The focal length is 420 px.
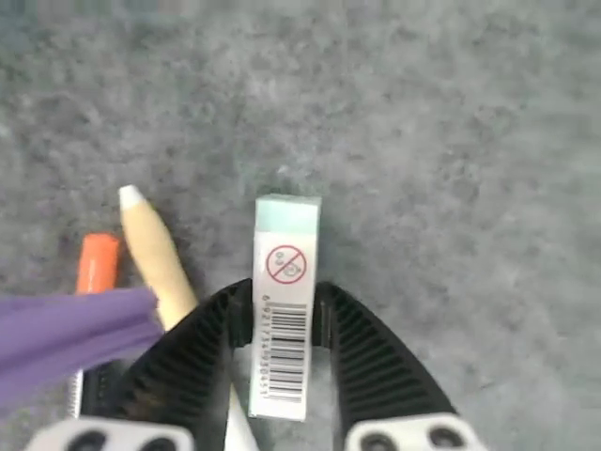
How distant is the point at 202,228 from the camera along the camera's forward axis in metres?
0.123

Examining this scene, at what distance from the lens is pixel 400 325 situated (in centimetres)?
12.8

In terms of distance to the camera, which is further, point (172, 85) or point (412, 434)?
point (172, 85)

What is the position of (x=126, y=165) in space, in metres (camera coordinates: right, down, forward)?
(-0.052, -0.017, 0.121)

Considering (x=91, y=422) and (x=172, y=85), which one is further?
(x=172, y=85)

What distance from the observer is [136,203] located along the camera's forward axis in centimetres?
11.5

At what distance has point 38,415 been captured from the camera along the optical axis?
0.441ft

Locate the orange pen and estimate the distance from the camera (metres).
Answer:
(97,262), 0.117 metres

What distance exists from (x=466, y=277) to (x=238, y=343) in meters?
0.068

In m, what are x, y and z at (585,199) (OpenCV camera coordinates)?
(0.079, -0.007, 0.121)

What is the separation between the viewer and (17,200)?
0.404 ft

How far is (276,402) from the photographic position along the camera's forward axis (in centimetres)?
11.6

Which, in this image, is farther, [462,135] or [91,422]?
[462,135]

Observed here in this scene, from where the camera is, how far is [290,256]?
111mm

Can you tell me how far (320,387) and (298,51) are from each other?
99mm

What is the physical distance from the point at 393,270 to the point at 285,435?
0.207 ft

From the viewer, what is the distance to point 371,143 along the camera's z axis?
11.9 cm

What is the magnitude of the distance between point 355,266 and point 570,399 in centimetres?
7.9

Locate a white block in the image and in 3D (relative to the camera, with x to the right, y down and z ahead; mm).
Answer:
(286, 236), at (-6, 3, 110)
